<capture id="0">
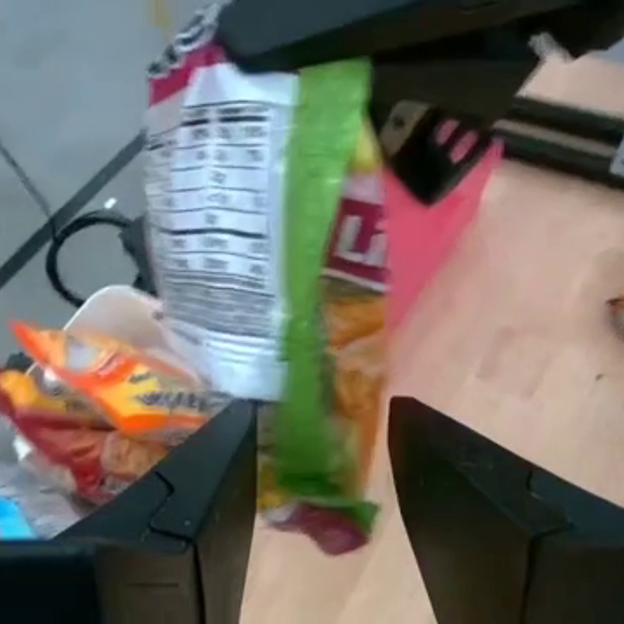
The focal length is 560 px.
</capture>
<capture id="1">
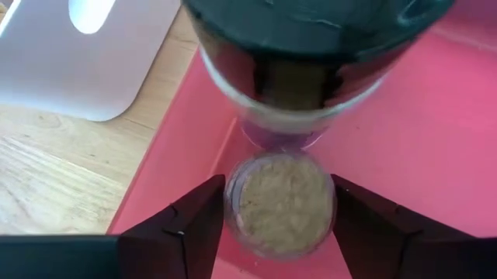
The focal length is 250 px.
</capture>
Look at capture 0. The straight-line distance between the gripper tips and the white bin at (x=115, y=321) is 355 mm.
